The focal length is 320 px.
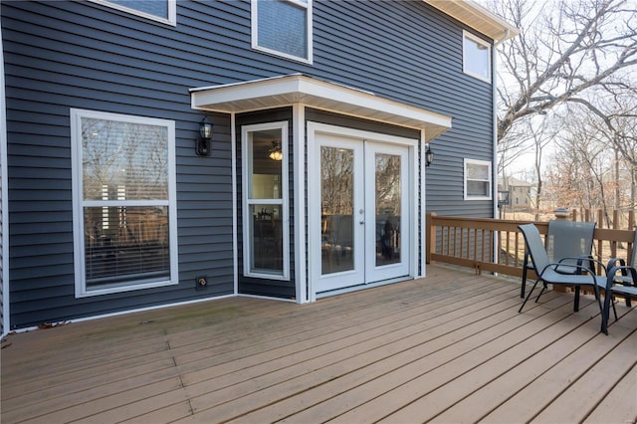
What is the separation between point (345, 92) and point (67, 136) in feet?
9.13

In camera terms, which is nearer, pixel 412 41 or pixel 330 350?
pixel 330 350

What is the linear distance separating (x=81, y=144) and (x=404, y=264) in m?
4.15

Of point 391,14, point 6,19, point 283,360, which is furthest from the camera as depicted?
point 391,14

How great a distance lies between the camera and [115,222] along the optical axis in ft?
10.9

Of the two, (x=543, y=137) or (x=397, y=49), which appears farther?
(x=543, y=137)

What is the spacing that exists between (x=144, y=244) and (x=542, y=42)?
1339cm

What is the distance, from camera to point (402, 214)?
4641mm

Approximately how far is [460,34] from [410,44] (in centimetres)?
169

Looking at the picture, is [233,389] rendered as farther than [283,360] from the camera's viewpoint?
No

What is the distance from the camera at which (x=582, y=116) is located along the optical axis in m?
12.7

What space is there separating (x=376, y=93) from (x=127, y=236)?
4.41 metres

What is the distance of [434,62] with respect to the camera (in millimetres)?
6484

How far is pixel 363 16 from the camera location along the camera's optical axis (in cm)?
534

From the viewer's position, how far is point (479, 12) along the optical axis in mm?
6664

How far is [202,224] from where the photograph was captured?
3775mm

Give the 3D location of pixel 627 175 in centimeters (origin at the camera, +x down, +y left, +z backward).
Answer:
(-140, -1187, -1239)

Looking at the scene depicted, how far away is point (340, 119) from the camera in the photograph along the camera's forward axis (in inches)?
154

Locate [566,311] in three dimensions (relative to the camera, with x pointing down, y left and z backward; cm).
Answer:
(102, -257, -334)

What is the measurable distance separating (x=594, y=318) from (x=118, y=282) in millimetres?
4750

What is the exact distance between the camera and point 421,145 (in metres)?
4.76

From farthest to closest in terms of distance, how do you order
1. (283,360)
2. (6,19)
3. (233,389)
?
(6,19) > (283,360) > (233,389)

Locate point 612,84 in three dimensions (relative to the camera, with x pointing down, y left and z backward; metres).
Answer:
(-3.94, -9.06, -9.94)
